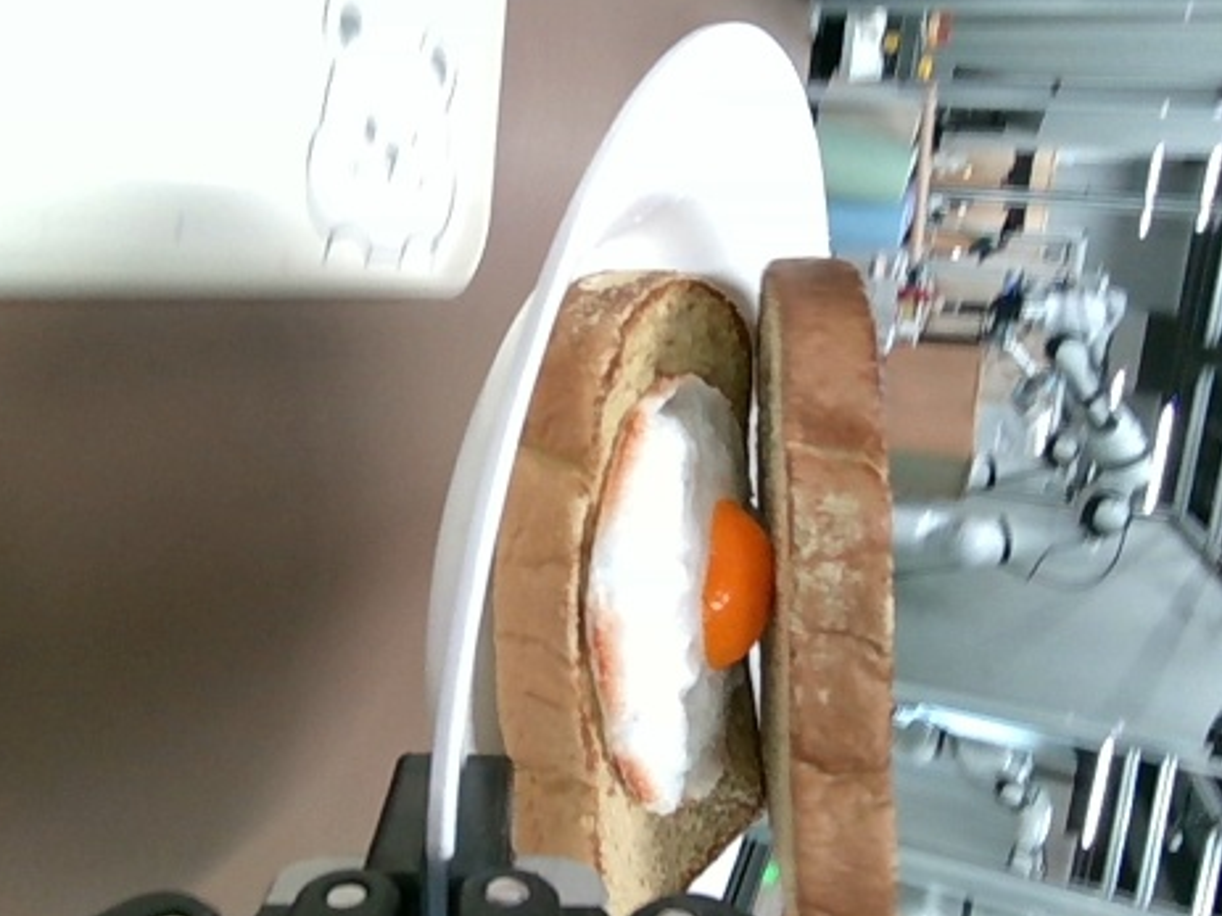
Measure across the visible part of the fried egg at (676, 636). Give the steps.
Real span ≈ 8.8 cm
Opposite edges: (676, 378), (676, 806)
Apparent span = 806 - 378 = 428 px
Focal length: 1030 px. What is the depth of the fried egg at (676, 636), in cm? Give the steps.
Distance from the camera = focal length × real span / apparent span = 1030 × 8.8 / 428 = 21.2 cm
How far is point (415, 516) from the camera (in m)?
0.47
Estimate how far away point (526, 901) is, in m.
0.12
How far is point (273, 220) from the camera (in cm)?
33.8
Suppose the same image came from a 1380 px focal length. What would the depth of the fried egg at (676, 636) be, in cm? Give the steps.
Distance from the camera = focal length × real span / apparent span = 1380 × 8.8 / 428 = 28.4 cm
